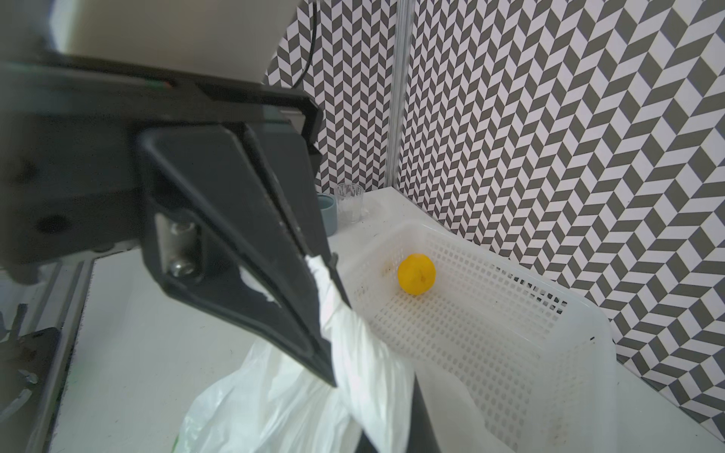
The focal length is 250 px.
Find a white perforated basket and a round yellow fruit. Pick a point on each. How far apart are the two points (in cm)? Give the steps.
White perforated basket: at (604, 325), depth: about 35.4 cm
Round yellow fruit: at (417, 273), depth: about 46.8 cm
Gap across the image: about 24.9 cm
Depth gap = 46.8 - 35.4 = 11.4 cm
Straight-line distance = sqrt(gap across the image^2 + depth gap^2) = sqrt(24.9^2 + 11.4^2) = 27.4 cm
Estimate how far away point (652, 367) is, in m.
0.39
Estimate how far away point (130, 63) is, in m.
0.07
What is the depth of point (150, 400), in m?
0.32
